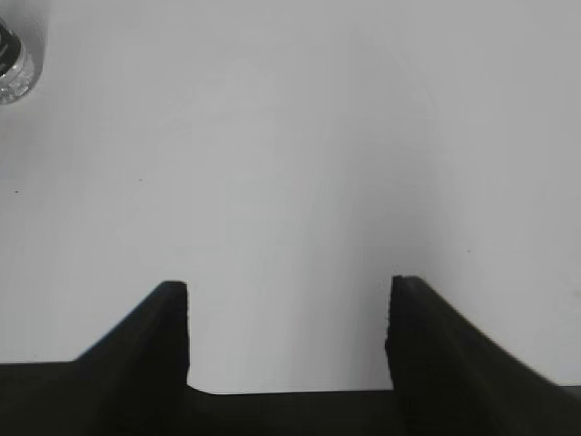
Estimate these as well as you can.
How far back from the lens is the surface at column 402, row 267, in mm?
About 362 millimetres
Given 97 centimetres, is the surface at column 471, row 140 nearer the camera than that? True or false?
True
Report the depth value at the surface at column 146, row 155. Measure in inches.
About 16.2 inches
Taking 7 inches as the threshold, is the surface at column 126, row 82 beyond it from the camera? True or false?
True
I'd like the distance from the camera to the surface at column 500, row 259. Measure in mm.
About 357 millimetres
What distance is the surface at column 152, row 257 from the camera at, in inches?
About 15.0 inches
